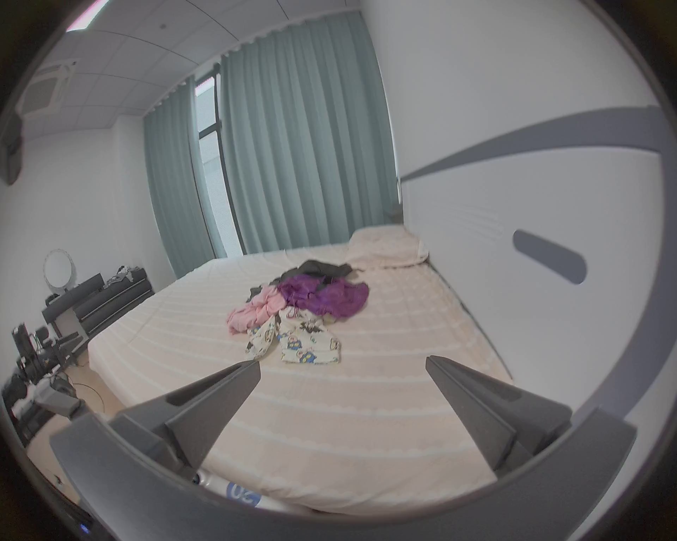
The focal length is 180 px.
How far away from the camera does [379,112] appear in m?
1.280

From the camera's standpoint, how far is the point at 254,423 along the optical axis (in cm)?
27.8

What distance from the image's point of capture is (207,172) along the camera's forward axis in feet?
5.805

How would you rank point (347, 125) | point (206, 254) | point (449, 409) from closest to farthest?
point (449, 409)
point (347, 125)
point (206, 254)

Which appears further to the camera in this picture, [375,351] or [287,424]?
[375,351]

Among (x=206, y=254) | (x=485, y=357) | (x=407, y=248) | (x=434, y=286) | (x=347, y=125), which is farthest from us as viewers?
(x=206, y=254)

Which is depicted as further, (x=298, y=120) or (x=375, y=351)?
(x=298, y=120)

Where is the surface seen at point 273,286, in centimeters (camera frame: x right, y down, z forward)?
(-21.5, 5.2, 59.3)

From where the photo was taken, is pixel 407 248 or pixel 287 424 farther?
pixel 407 248

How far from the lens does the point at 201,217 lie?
1.892m

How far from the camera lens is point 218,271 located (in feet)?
4.384

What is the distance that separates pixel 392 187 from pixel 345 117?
0.785m

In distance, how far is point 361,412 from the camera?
11.38 inches

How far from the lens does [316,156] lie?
4.958 ft

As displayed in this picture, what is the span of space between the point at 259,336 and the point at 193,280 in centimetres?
115.9

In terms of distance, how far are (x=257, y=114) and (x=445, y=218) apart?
1.999 m

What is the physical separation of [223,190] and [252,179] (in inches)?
19.56

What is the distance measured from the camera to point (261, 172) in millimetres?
1635

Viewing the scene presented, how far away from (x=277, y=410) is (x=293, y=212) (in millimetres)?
1709

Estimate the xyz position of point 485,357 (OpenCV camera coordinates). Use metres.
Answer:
(0.340, 0.198, 0.323)

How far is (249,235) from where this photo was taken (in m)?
1.939

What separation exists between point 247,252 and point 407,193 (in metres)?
1.831

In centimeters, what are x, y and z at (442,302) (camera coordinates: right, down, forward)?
(34.9, 10.3, 55.1)
